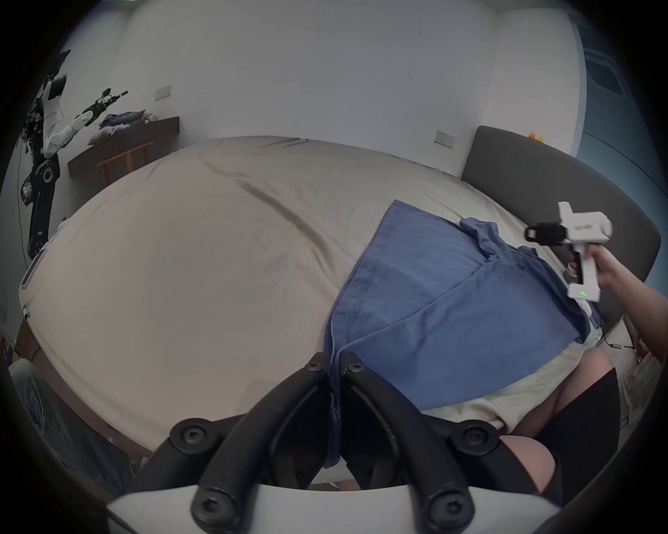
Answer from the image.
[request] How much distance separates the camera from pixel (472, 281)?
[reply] ~0.246 metres
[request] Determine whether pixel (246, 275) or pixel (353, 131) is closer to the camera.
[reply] Pixel (246, 275)
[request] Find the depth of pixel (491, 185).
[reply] ~0.963 metres
